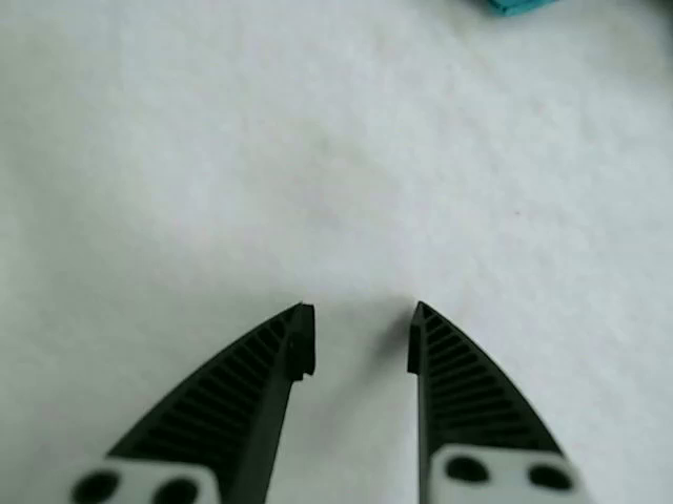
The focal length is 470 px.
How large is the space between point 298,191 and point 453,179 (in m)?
0.05

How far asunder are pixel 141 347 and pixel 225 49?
92 mm

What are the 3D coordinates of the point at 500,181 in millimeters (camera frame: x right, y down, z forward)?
(48, -21, 138)

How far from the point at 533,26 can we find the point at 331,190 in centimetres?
7.3

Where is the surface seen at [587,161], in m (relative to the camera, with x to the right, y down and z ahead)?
(0.072, -0.026, 0.137)

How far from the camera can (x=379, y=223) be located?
0.14 meters

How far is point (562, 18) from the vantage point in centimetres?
13.4

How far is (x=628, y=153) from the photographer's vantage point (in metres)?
0.14

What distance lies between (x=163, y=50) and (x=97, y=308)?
79 mm

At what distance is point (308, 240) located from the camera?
0.465 ft

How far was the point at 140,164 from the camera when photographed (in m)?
0.14

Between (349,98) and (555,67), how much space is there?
2.32 inches

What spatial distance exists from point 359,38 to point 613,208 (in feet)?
0.29

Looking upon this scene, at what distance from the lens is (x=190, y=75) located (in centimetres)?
14.0

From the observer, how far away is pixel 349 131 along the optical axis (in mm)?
140

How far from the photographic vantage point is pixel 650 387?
0.14 m

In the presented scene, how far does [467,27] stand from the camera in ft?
0.45

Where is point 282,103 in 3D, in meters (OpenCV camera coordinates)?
(-0.016, -0.044, 0.140)
